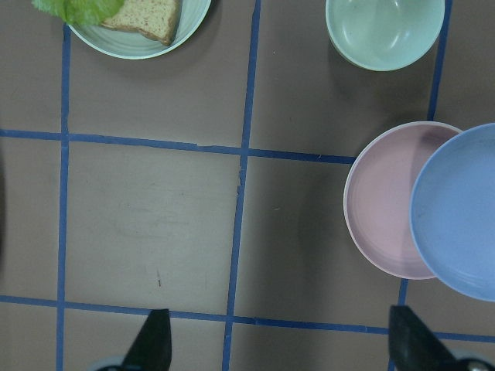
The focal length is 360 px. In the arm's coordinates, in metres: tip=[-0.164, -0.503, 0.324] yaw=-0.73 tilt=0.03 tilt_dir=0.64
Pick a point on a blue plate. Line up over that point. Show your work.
Blue plate: at (452, 197)
Spot straight below the gripper: (259, 207)
Offset right in the image: about 0.240 m
Offset up in the image: about 0.016 m
Image right, in the arm's axes = (cos(yaw), sin(yaw)) = (cos(-0.73), sin(-0.73)) = (0.745, -0.667)
Image up, in the arm's axes = (-sin(yaw), cos(yaw)) = (0.667, 0.745)
Move = offset right * image right + offset up * image up = 0.240 * (0.745, -0.667) + 0.016 * (0.667, 0.745) = (0.189, -0.148) m
New position = tip + move = (-0.164, -0.503) + (0.189, -0.148) = (0.025, -0.651) m
Distance to move = sqrt(0.189^2 + (-0.148)^2) = 0.240 m
Already lined up (within 0.02 m)? 0.240 >= 0.02, so no
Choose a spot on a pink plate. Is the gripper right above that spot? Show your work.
Pink plate: at (384, 173)
Spot straight below the gripper: (259, 207)
Offset right in the image: about 0.169 m
Offset up in the image: about 0.045 m
Image right, in the arm's axes = (cos(yaw), sin(yaw)) = (cos(-0.73), sin(-0.73)) = (0.745, -0.667)
Image up, in the arm's axes = (-sin(yaw), cos(yaw)) = (0.667, 0.745)
Move = offset right * image right + offset up * image up = 0.169 * (0.745, -0.667) + 0.045 * (0.667, 0.745) = (0.156, -0.079) m
New position = tip + move = (-0.164, -0.503) + (0.156, -0.079) = (-0.008, -0.582) m
Distance to move = sqrt(0.156^2 + (-0.079)^2) = 0.175 m
Lined up (within 0.02 m)? 0.175 >= 0.02, so no
